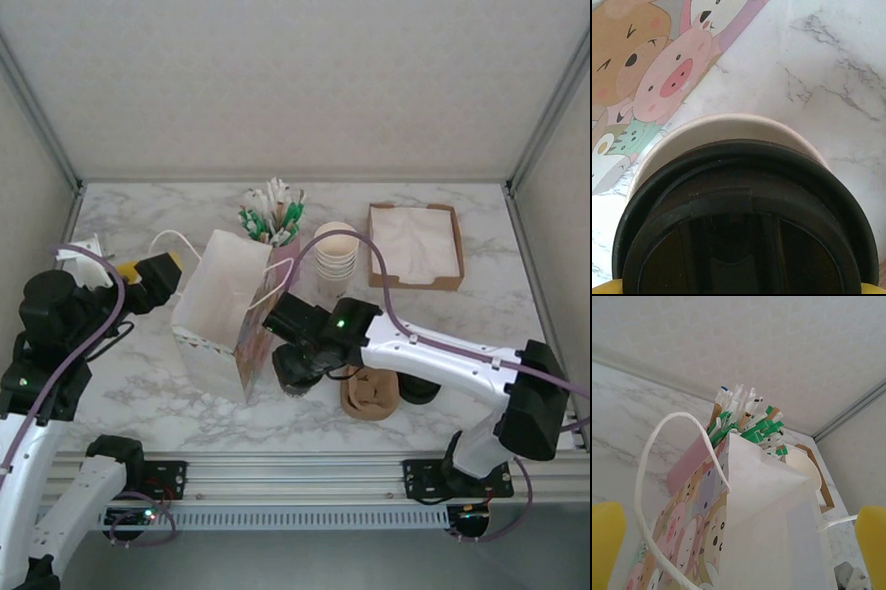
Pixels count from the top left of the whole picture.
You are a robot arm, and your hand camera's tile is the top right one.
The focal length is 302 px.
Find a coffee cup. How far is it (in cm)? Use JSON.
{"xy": [741, 266], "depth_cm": 8.3}
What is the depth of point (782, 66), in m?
0.21
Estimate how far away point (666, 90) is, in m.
0.18
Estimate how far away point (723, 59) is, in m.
0.21
